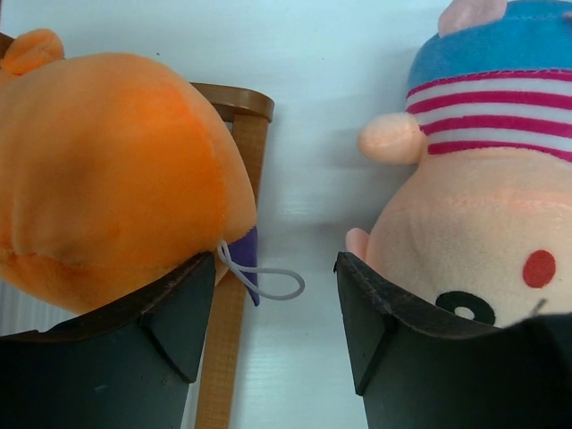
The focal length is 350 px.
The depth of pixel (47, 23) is 0.23 metres.
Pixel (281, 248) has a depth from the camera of 0.22 metres.
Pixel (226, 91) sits 0.19 metres from the camera.
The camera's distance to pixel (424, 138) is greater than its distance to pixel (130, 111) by 0.04 metres.
